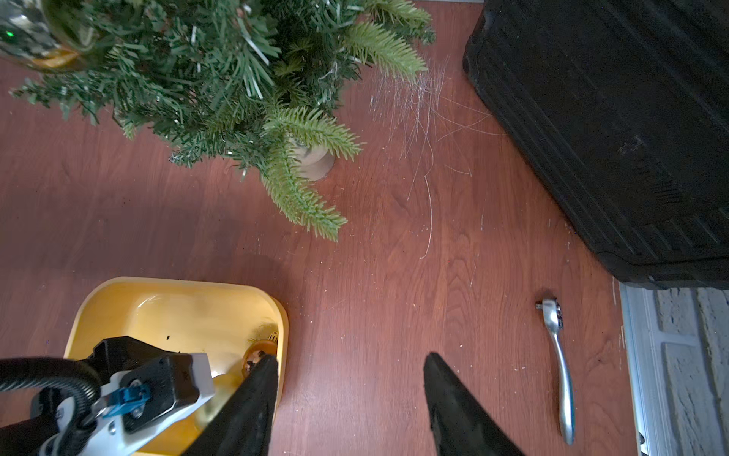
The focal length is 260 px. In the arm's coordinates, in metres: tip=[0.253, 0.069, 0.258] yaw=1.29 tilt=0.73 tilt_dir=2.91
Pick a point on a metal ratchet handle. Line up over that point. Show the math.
Metal ratchet handle: at (565, 380)
Going straight down, the gripper lands at: (361, 318)
Offset right in the image: about 0.243 m
Offset up in the image: about -0.062 m
Image right, in the arm's axes = (cos(yaw), sin(yaw)) = (cos(1.29), sin(1.29)) = (0.277, 0.961)
Image up, in the arm's axes = (-sin(yaw), cos(yaw)) = (-0.961, 0.277)
Move = offset right * image right + offset up * image up = 0.243 * (0.277, 0.961) + (-0.062) * (-0.961, 0.277) = (0.127, 0.216) m
New position = tip + move = (0.253, 0.069) + (0.127, 0.216) = (0.380, 0.285) m
Distance to move = sqrt(0.127^2 + 0.216^2) = 0.251 m
Lined up before the move (within 0.02 m)? 0.251 >= 0.02, so no
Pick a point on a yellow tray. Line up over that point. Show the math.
Yellow tray: at (188, 317)
Going straight down, the gripper lands at: (361, 318)
Offset right in the image: about -0.236 m
Offset up in the image: about 0.000 m
Image right, in the arm's axes = (cos(yaw), sin(yaw)) = (cos(1.29), sin(1.29)) = (0.277, 0.961)
Image up, in the arm's axes = (-sin(yaw), cos(yaw)) = (-0.961, 0.277)
Move = offset right * image right + offset up * image up = -0.236 * (0.277, 0.961) + 0.000 * (-0.961, 0.277) = (-0.065, -0.227) m
New position = tip + move = (0.253, 0.069) + (-0.065, -0.227) = (0.188, -0.158) m
Distance to move = sqrt((-0.065)^2 + (-0.227)^2) = 0.236 m
Lined up before the move (within 0.02 m)? 0.236 >= 0.02, so no
